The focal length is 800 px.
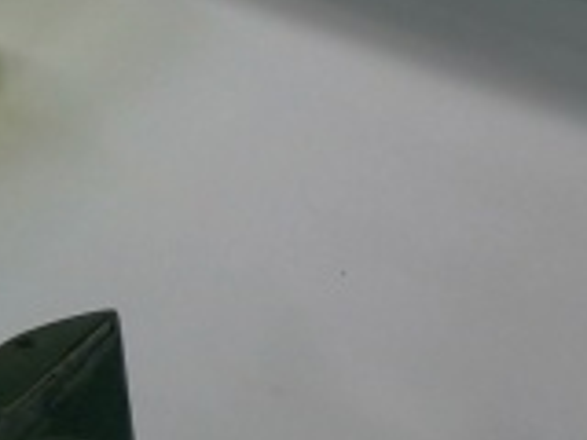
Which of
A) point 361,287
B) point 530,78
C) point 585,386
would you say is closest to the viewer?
point 585,386

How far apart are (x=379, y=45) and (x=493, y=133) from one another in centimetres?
4.8

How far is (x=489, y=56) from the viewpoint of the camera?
204 mm

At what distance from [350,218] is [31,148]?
97 millimetres

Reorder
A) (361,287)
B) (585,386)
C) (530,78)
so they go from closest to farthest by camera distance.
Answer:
(585,386), (361,287), (530,78)

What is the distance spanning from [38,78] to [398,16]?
0.349 ft

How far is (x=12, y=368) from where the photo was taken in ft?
0.263

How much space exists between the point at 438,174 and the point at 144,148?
7.9 centimetres

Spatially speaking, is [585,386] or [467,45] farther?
[467,45]

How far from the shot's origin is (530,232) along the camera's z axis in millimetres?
165

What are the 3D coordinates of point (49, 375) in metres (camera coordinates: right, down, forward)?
(-0.023, 0.015, 0.079)

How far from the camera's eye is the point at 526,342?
14.8 cm

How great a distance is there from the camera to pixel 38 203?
0.214 m

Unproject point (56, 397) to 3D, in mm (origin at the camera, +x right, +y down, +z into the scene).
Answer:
(-22, 17, 79)

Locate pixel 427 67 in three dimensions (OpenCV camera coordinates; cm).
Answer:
(3.5, -3.9, 20.8)

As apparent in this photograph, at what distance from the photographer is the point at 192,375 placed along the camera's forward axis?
0.543 feet

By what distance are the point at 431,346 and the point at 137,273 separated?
72mm

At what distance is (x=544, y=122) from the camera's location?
0.184m

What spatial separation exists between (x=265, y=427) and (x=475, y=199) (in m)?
0.067

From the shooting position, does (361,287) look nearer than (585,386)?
No

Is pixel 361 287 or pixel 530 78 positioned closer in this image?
pixel 361 287

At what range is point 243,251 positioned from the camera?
184mm

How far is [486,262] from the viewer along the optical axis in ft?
0.535
